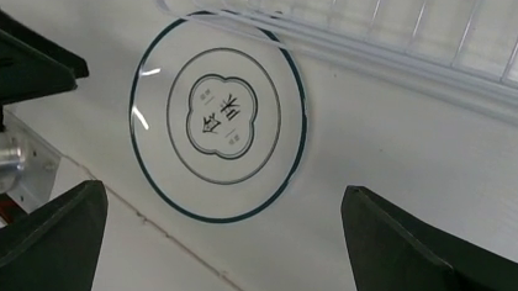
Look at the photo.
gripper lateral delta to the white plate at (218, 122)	0.2 inches to the left.
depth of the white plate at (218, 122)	16.8 inches.
